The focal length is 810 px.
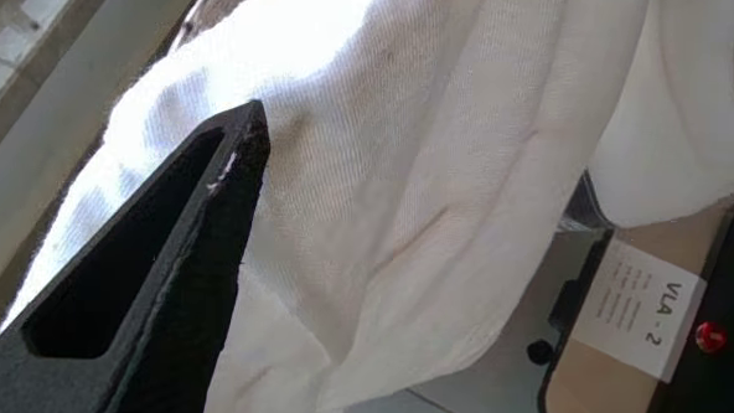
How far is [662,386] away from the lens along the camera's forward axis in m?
0.681

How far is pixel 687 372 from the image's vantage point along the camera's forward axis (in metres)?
0.683

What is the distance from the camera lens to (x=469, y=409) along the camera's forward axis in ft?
3.005

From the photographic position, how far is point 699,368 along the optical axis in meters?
0.683

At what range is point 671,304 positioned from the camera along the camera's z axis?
0.702m

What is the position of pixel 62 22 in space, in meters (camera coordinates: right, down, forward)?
(-0.301, -0.185, 0.843)

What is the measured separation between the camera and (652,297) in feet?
2.319

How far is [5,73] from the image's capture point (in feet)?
2.704

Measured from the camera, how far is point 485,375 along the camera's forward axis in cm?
93.4

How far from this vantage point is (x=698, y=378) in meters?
0.681
